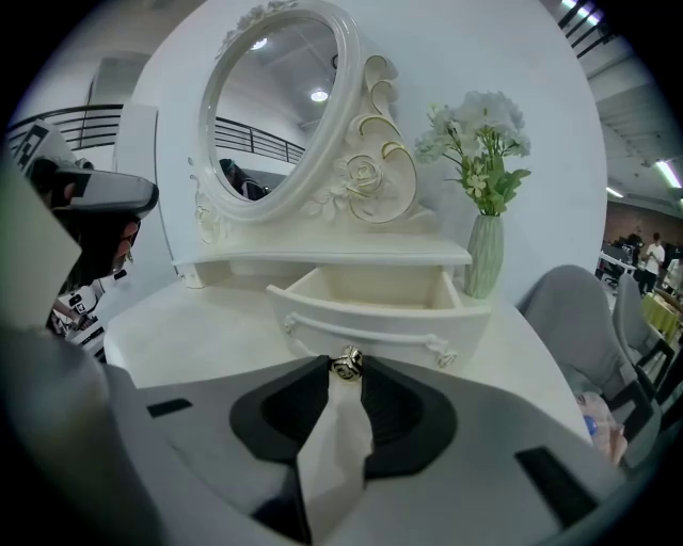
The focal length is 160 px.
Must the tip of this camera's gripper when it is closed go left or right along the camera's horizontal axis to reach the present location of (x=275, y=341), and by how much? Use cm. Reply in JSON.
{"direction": "left", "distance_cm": 8.3}

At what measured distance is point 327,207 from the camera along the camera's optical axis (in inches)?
11.33

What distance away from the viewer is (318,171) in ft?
0.84

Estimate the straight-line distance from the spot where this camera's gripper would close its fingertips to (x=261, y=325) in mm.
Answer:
167

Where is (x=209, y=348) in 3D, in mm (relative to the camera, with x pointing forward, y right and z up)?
(180, -193, -105)

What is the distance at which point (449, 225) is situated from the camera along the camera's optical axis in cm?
23.2

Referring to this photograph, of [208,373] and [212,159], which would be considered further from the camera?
[212,159]

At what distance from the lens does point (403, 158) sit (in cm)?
20.8

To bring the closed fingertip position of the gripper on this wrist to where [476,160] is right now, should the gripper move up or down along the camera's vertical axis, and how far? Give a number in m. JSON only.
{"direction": "up", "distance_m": 0.181}

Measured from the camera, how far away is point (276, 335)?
0.20 metres

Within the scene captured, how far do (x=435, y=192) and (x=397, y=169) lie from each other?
0.07m

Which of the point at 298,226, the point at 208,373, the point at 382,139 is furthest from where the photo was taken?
the point at 298,226

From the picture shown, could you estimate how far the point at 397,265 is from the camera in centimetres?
15.1

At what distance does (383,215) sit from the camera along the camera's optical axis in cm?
25.7

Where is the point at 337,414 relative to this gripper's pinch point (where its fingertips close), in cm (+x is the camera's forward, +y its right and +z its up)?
(0.5, 0.1, -6.5)

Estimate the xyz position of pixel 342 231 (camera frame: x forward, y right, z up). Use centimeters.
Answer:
(29.9, -0.4, 8.2)

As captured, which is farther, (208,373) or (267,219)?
(267,219)

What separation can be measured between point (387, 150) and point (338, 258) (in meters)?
0.20

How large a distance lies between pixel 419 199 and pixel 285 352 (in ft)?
0.96

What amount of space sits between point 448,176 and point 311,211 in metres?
0.25

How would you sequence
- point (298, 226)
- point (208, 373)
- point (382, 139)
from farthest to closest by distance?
1. point (298, 226)
2. point (382, 139)
3. point (208, 373)

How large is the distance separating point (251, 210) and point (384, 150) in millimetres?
311

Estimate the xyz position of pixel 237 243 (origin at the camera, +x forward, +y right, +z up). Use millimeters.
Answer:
(409, -307, 91)

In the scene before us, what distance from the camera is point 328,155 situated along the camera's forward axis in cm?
23.7

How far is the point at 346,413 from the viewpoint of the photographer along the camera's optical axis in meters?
0.11

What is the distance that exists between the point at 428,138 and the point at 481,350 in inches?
10.09
